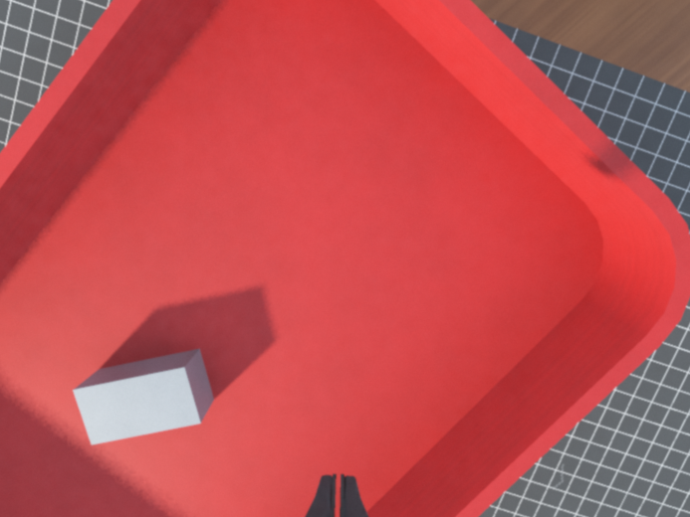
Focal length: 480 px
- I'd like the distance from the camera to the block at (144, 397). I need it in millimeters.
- About 173 millimeters from the camera.
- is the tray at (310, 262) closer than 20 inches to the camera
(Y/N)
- Y.
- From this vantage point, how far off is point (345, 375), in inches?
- It's about 7.5 inches away.
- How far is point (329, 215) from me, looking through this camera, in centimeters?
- Point (329, 215) sits about 17.9 centimeters away.
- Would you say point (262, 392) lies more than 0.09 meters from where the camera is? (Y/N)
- Y.
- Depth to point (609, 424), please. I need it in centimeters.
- Roughly 19.8 centimeters.
